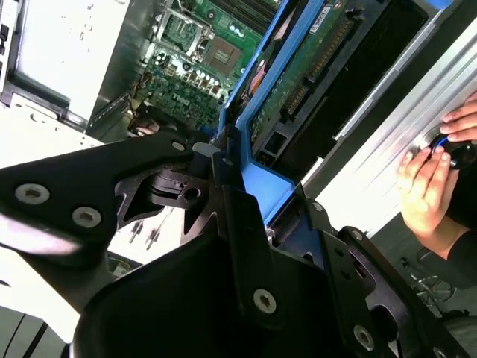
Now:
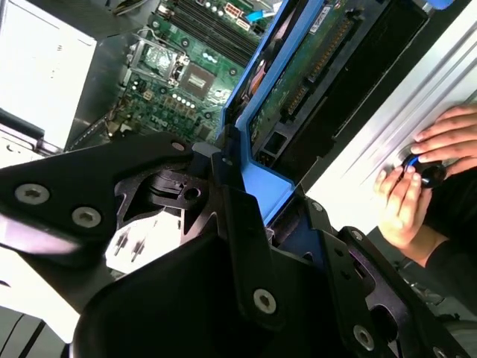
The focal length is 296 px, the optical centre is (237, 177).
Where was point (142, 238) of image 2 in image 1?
[158, 225]
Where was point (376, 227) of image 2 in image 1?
[397, 215]
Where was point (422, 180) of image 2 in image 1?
[450, 161]
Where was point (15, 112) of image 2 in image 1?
[40, 79]
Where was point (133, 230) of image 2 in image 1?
hidden
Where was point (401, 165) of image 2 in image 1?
[428, 147]
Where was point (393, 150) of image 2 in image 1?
[419, 131]
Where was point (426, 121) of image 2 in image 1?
[456, 100]
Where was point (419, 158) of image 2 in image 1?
[448, 137]
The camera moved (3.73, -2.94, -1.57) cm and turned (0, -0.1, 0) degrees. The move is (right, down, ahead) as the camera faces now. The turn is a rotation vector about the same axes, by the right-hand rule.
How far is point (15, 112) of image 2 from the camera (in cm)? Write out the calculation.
Same point in image 1: (40, 79)
Lens distortion: small
Without the rotation = (40, 79) rotated by (0, 0.1, 0) degrees = (41, 79)
Disparity in y = 79 - 112 = -33 px
Pixels from centre = 79 - 177 = -98 px
Depth = (focal length · move down - pixels from centre · move ahead) / disparity = (296 · (-2.94) - (-98) · (-1.57)) / (-33) = (-870.24 - 153.86) / (-33) = -1024.1 / (-33) = 31.0 cm
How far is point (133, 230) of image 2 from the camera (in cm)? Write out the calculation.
Same point in image 1: hidden, so can't triangulate
Estimated depth ≈ 58.6 cm
